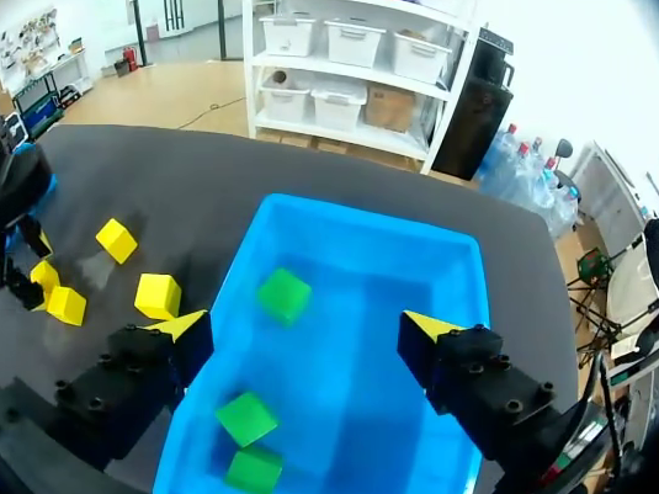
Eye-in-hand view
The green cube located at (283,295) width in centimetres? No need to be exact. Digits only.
3

